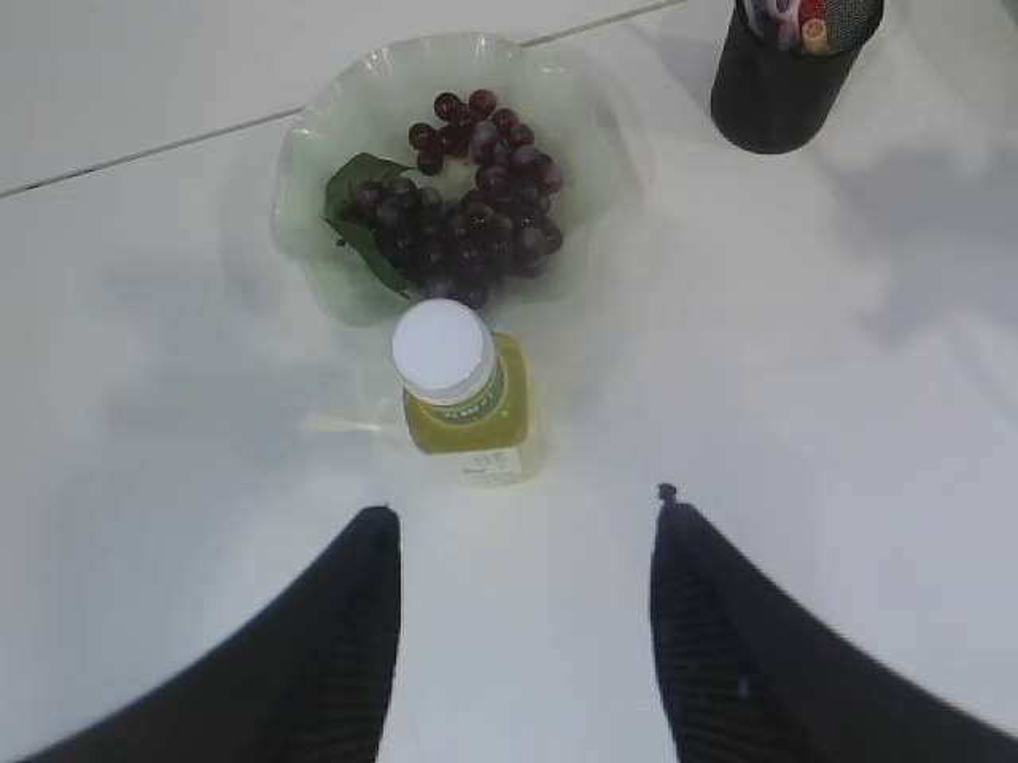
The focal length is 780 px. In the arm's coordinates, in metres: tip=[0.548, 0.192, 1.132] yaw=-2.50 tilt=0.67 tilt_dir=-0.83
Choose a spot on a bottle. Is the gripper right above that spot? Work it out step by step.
Bottle: at (468, 412)
Where the gripper would land: (564, 591)
Gap right in the picture ≈ -0.038 m
Gap up in the picture ≈ 0.072 m
Picture right, in the arm's axes = (cos(yaw), sin(yaw)) = (cos(-2.50), sin(-2.50)) = (-0.801, -0.598)
Picture up, in the arm's axes = (-sin(yaw), cos(yaw)) = (0.598, -0.801)
Move = gap right × picture right + gap up × picture up = -0.038 × (-0.801, -0.598) + 0.072 × (0.598, -0.801) = (0.073, -0.035) m
Goal = tip + move = (0.548, 0.192) + (0.073, -0.035) = (0.621, 0.157) m
Length of the move = √(0.073² + (-0.035)²) = 0.081 m
Lined up (within 0.02 m)? 0.081 ≥ 0.02, so no
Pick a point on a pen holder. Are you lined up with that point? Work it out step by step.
Pen holder: at (772, 96)
Where the gripper would land: (564, 591)
Gap right in the picture ≈ 0.132 m
Gap up in the picture ≈ 0.294 m
Picture right, in the arm's axes = (cos(yaw), sin(yaw)) = (cos(-2.50), sin(-2.50)) = (-0.801, -0.598)
Picture up, in the arm's axes = (-sin(yaw), cos(yaw)) = (0.598, -0.801)
Move = gap right × picture right + gap up × picture up = 0.132 × (-0.801, -0.598) + 0.294 × (0.598, -0.801) = (0.070, -0.314) m
Goal = tip + move = (0.548, 0.192) + (0.070, -0.314) = (0.618, -0.122) m
Length of the move = √(0.070² + (-0.314)²) = 0.322 m
Lined up (within 0.02 m)? 0.322 ≥ 0.02, so no
